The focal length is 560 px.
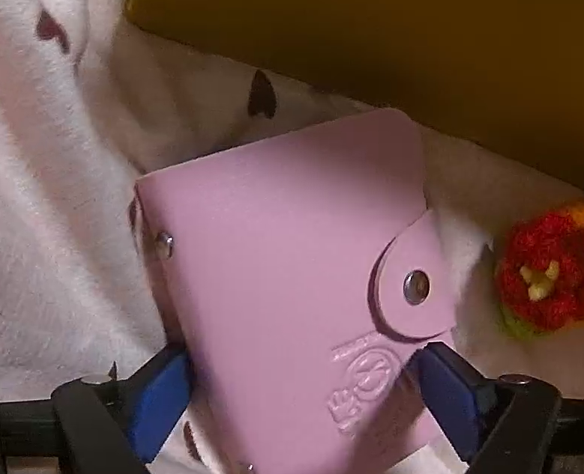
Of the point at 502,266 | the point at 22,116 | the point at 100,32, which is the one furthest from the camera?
the point at 502,266

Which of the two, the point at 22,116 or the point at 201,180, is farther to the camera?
the point at 201,180

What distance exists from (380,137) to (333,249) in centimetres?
3.2

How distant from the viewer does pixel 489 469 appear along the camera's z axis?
2.76 inches

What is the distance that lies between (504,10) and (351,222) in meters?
0.064

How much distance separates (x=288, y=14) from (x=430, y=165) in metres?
0.064

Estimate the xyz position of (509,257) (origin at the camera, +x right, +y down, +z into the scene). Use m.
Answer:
(0.065, 0.007, 0.159)

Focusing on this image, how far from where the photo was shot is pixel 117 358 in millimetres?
121

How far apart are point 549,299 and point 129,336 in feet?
0.372

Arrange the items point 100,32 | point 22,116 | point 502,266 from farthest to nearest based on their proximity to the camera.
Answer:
point 502,266 → point 100,32 → point 22,116

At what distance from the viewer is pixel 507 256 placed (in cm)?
16.0

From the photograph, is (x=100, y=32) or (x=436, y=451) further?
(x=436, y=451)

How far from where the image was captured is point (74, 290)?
11.1 cm

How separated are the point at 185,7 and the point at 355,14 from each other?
4.2cm

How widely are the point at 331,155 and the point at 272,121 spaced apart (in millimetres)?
21

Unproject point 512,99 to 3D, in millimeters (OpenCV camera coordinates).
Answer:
(64, -40, 151)

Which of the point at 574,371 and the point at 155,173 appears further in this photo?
the point at 574,371

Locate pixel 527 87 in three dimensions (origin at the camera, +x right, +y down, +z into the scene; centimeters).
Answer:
(6.6, -4.2, 14.4)

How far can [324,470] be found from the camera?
13.8 cm

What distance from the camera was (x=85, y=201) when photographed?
0.109 meters

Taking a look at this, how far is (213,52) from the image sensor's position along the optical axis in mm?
143

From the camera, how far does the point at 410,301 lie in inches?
5.73

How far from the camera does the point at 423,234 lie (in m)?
0.147
